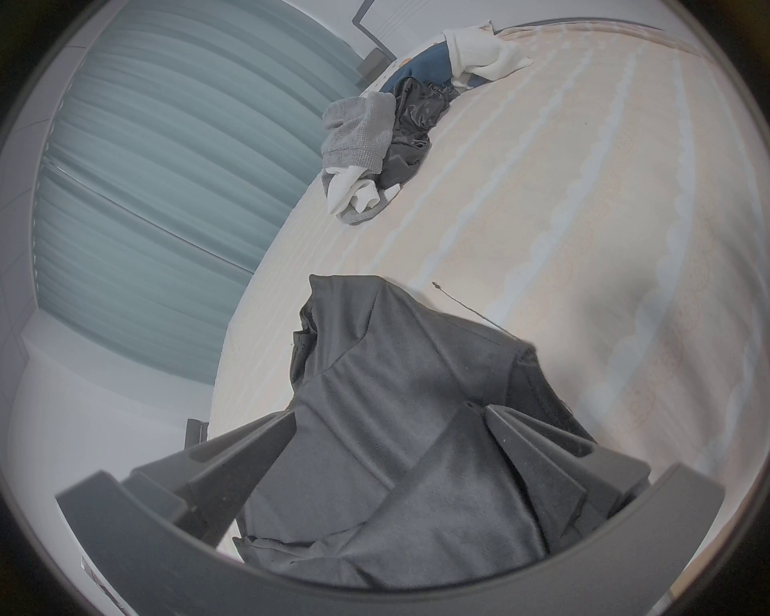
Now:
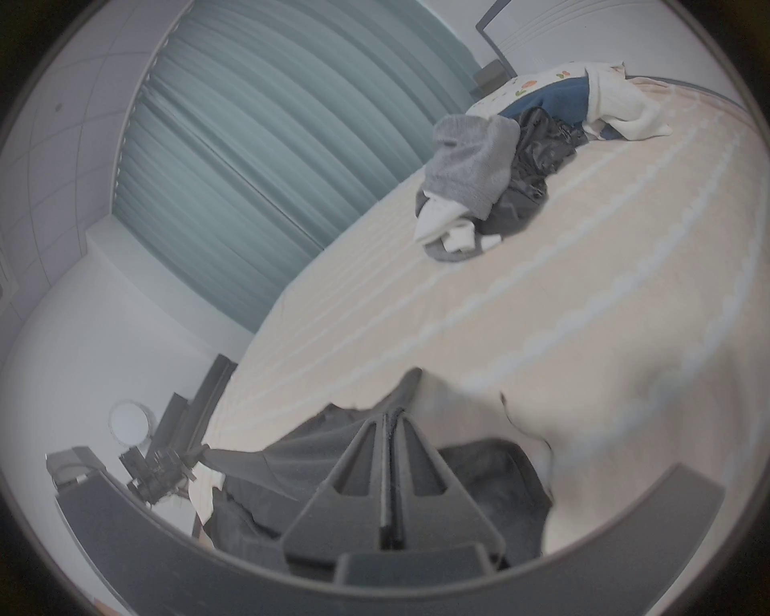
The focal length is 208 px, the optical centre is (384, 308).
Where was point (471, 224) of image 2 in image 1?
[371, 181]
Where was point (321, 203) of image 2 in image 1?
[239, 229]
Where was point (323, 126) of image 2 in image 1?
[222, 152]
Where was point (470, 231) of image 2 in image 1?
[372, 187]
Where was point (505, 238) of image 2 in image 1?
[403, 184]
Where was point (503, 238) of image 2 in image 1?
[402, 185]
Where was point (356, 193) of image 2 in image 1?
[271, 209]
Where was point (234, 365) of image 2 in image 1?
[205, 424]
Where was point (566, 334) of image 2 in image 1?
[467, 220]
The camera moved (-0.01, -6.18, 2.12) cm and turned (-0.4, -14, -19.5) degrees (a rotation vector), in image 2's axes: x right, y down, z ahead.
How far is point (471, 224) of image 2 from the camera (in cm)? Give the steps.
Match in image 1: (371, 181)
Lens distortion: too large to triangulate
Estimated depth: about 22.8 cm
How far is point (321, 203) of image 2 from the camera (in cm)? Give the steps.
Match in image 1: (239, 229)
Lens distortion: too large to triangulate
Estimated depth: about 137.8 cm
